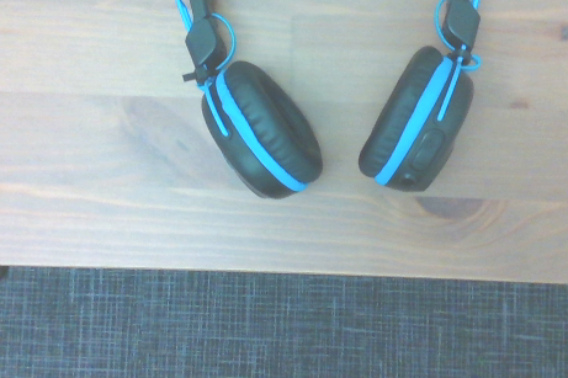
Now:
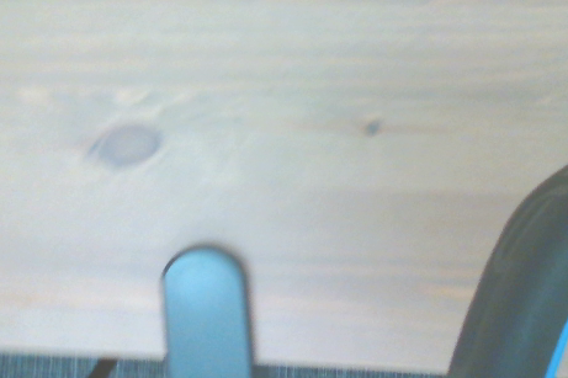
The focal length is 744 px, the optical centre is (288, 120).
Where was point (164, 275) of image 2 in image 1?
out of view
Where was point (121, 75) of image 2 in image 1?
out of view
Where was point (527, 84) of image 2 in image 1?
out of view
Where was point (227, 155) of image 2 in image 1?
out of view
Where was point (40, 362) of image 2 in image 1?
out of view
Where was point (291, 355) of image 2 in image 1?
out of view
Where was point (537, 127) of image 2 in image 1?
[93, 24]
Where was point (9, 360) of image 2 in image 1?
out of view
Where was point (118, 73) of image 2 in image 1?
out of view
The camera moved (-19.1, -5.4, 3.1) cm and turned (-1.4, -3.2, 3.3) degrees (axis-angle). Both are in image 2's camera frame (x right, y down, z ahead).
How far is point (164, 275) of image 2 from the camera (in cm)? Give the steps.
In image 1: out of view, so can't triangulate
Estimated depth ≈ 34.1 cm
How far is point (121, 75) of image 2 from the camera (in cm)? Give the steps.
In image 1: out of view, so can't triangulate
Estimated depth ≈ 35.0 cm
